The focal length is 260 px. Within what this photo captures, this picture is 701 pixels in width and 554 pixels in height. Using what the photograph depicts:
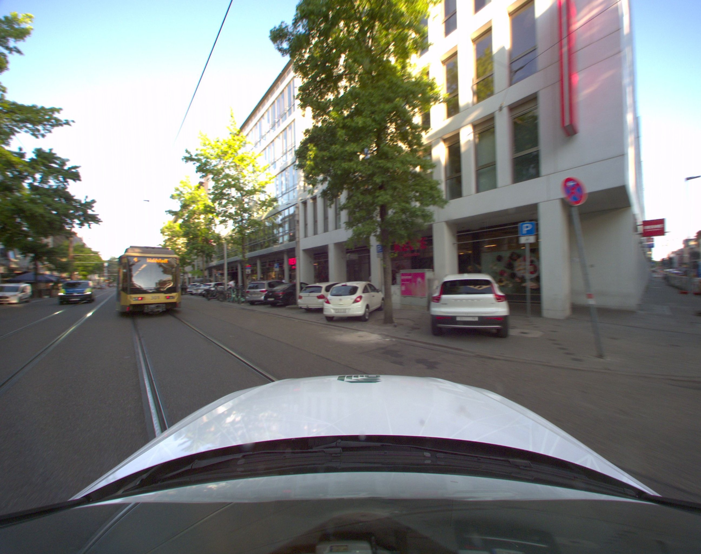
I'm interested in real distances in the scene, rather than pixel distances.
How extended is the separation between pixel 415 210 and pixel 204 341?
6.77 meters

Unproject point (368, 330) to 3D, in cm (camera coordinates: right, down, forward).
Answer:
(42, 170, 826)

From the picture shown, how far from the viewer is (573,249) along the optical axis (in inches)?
425

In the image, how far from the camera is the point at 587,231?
1047 centimetres

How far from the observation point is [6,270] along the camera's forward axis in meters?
28.6

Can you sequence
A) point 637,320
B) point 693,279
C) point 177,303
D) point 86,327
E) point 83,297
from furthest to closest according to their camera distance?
point 83,297
point 693,279
point 177,303
point 86,327
point 637,320

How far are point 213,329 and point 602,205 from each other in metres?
14.0

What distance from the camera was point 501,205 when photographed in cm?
963

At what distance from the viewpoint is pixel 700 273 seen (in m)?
18.8

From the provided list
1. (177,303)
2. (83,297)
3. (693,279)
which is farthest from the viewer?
(83,297)

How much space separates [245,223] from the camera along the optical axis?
2083 centimetres

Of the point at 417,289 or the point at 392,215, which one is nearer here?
the point at 392,215

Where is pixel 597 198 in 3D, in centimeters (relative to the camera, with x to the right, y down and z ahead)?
(786, -245, 853)

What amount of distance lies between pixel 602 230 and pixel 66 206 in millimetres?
35985

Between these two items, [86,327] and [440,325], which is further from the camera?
[86,327]

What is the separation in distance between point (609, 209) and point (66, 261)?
68796 millimetres

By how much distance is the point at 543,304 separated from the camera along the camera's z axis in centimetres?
859

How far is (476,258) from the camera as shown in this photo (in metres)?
14.1

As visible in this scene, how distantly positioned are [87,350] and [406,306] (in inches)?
412

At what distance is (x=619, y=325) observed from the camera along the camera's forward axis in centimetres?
722

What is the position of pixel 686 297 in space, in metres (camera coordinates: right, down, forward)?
(19.61, 1.27, 15.55)

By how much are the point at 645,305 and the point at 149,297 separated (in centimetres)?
2169

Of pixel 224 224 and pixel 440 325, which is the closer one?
pixel 440 325
